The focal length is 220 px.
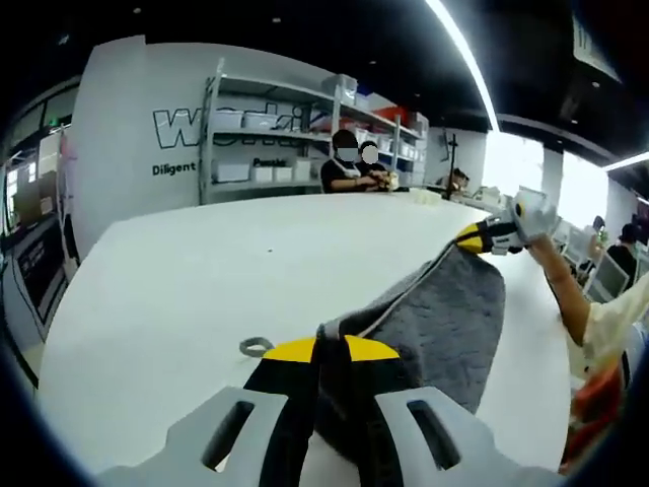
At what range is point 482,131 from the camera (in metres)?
4.177

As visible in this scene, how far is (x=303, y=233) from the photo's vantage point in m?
0.560

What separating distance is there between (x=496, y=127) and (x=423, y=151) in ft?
6.844

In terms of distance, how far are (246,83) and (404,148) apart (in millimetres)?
3007

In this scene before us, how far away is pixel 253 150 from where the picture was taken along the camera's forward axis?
243.6 centimetres

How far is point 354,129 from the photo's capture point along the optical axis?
282.2cm

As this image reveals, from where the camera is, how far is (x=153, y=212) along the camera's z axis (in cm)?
178.8

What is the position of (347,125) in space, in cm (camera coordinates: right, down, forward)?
(30.2, -193.1, 313.1)

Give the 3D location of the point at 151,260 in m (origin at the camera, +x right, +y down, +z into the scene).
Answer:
(-0.369, 0.034, 0.337)

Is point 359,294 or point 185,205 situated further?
point 185,205

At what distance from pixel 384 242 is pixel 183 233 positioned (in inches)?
21.47

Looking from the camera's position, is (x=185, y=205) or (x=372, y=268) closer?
(x=372, y=268)

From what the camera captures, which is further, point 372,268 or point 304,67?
point 304,67

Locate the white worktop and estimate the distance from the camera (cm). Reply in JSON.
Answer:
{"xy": [203, 284], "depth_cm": 29.5}

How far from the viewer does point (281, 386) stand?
68mm

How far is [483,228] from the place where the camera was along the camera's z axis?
0.312 meters

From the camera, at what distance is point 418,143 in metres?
4.522

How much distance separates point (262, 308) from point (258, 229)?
0.343 meters
